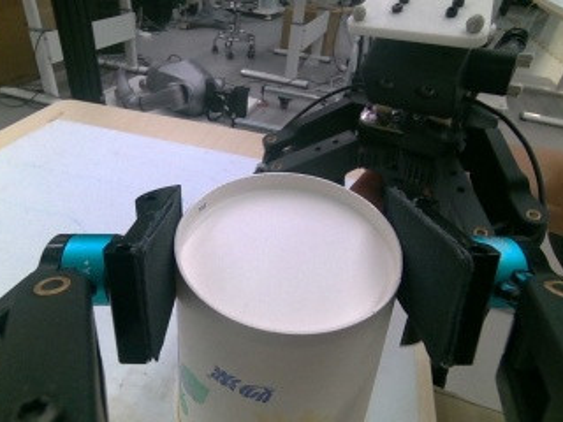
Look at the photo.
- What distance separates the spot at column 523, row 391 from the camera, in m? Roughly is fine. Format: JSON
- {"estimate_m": 0.07}
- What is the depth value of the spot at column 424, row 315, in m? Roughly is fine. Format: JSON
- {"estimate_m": 0.09}
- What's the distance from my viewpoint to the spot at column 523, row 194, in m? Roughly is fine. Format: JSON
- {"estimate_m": 0.17}
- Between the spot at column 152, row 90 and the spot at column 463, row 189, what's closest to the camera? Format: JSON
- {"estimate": "spot at column 463, row 189"}
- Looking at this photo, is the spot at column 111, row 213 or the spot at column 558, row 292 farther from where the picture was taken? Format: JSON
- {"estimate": "spot at column 111, row 213"}
